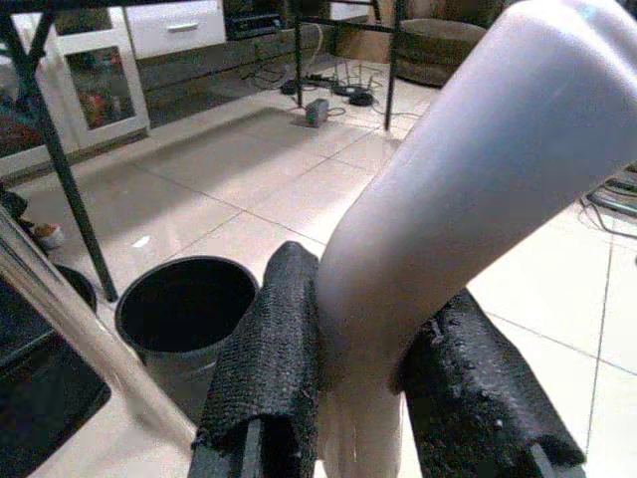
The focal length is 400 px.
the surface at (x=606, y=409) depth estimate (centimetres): 79
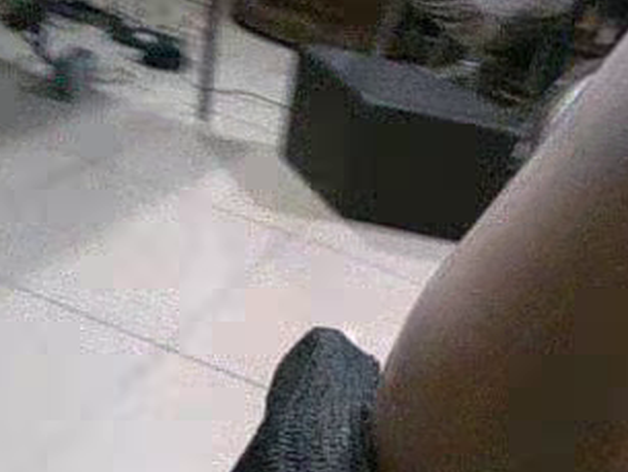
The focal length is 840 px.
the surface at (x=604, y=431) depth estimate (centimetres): 6
